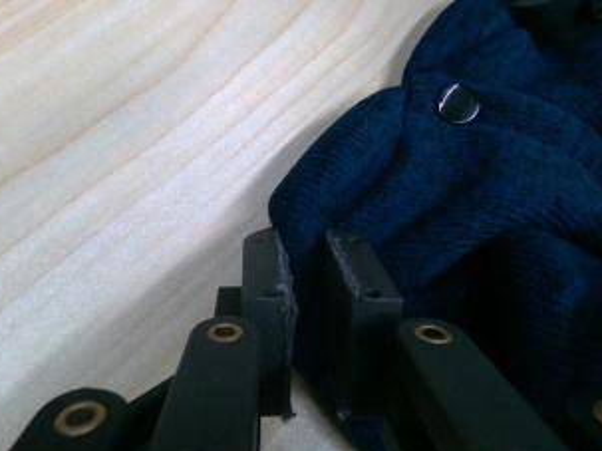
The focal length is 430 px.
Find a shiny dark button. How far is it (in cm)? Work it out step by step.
Position in the image: (457, 104)
Endpoints: (444, 90), (472, 118)
Size in the image = sqrt((472 - 444)^2 + (118 - 90)^2) = 40 px
Real size: about 1.0 cm
Depth = focal length * real size / size in the image = 430 * 1.0 / 40 = 10.8 cm
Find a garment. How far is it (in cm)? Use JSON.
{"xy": [513, 209], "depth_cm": 8.8}
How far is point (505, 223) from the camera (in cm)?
8.8
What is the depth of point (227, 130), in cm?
12.7
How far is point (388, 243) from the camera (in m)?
0.096
